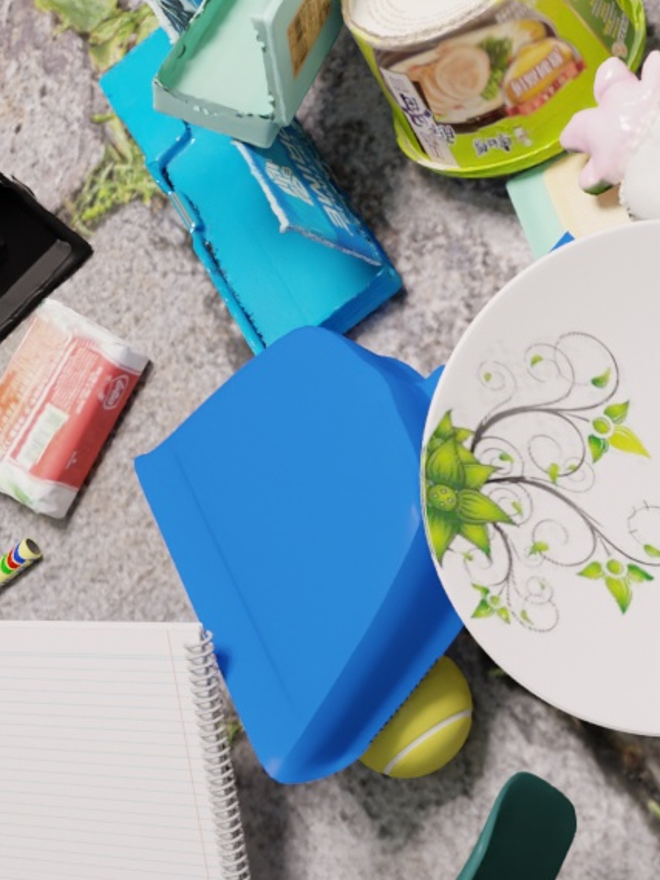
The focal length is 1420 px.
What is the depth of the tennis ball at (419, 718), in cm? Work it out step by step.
Edges: (458, 667), (374, 771)
True size ~ 6.5 cm
Apparent size = sqrt((458 - 374)**2 + (771 - 667)**2) = 134 px
Distance = focal length * true size / apparent size = 1420 * 6.5 / 134 = 68.9 cm
